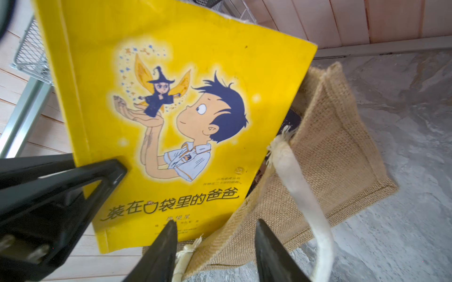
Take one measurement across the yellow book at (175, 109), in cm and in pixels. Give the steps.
Physical size ≈ 16.0 cm
Edges: (67, 127), (297, 89)
Size in the image = √((297 − 67)² + (127 − 89)²) = 233 px
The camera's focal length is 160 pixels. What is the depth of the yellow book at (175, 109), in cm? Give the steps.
Distance from the camera = focal length × physical size ÷ size in the image = 160 × 16.0 ÷ 233 = 11.0 cm
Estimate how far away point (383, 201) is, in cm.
21.8
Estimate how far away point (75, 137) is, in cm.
9.8
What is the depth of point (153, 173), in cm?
12.7
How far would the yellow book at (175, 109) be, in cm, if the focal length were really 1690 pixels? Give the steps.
Distance from the camera = focal length × physical size ÷ size in the image = 1690 × 16.0 ÷ 233 = 116.1 cm
